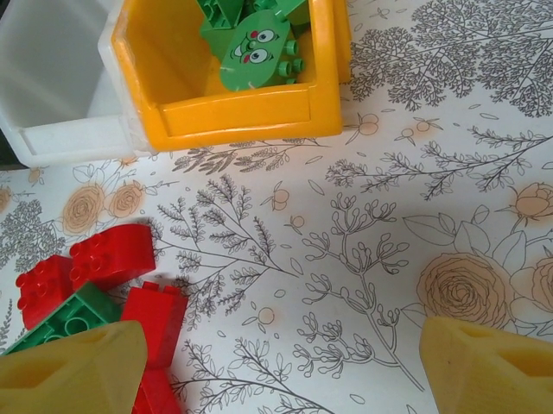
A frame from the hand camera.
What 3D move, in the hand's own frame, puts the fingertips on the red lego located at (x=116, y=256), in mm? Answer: 100 millimeters to the left; 43 millimeters down; 105 millimeters forward.
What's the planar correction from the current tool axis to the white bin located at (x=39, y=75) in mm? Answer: 183 millimeters to the left; 55 millimeters up.
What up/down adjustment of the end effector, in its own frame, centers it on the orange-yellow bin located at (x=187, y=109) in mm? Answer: 41 millimeters up.
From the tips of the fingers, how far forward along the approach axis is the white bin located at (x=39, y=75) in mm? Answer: 206 millimeters.
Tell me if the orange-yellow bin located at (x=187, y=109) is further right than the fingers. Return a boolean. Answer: False
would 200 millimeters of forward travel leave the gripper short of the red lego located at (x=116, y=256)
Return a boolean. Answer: False
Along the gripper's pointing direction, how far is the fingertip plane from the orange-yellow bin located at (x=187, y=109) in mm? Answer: 129 millimeters.
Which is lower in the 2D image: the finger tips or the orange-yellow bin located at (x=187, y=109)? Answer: The finger tips.
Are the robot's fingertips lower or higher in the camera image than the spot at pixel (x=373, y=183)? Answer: Lower.
